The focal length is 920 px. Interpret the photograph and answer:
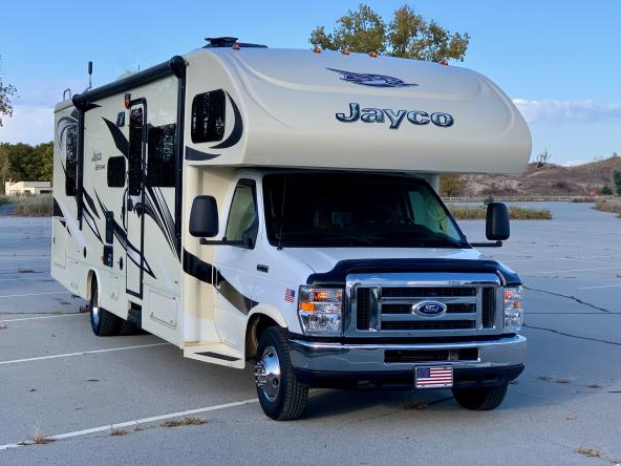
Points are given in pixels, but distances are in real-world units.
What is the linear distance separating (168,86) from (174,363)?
2955mm

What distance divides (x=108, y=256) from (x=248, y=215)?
135 inches

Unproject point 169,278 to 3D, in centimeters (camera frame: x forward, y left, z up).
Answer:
(905, 139, -45)

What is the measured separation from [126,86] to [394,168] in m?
3.82

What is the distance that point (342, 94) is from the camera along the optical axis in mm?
7890

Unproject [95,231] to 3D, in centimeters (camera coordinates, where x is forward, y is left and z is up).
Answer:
(1157, 271, 2)

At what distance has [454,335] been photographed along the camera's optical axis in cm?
714

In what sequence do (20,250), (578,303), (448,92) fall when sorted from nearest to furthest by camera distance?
(448,92), (578,303), (20,250)

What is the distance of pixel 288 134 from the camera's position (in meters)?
7.49

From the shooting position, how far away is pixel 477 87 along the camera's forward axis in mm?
8662

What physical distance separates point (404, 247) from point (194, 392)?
7.94 ft

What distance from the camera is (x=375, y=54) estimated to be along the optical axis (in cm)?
890

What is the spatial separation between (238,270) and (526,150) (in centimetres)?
286

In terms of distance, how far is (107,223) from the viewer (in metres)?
11.0

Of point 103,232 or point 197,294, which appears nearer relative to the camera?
point 197,294

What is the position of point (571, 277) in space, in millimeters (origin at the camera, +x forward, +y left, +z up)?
(19181, -5465, -935)

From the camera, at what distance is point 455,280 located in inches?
281

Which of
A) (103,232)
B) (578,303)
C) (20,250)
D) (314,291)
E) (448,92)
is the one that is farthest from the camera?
(20,250)

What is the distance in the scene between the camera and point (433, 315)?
7061 millimetres

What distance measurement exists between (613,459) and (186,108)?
4.83m

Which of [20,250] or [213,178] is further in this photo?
[20,250]

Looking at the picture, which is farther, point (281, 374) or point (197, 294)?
point (197, 294)

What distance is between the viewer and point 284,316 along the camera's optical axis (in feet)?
23.7
